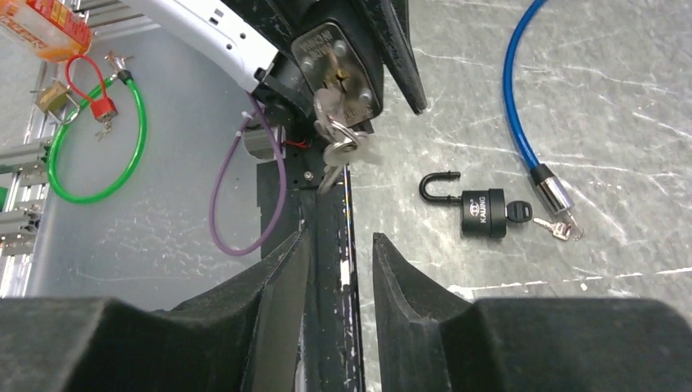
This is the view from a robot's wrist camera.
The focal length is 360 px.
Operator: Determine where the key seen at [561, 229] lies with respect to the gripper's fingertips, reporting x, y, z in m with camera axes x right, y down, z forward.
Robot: (0.250, 0.022, 0.263)
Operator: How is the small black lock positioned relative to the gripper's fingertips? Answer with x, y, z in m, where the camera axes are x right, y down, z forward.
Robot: (0.161, 0.004, 0.260)
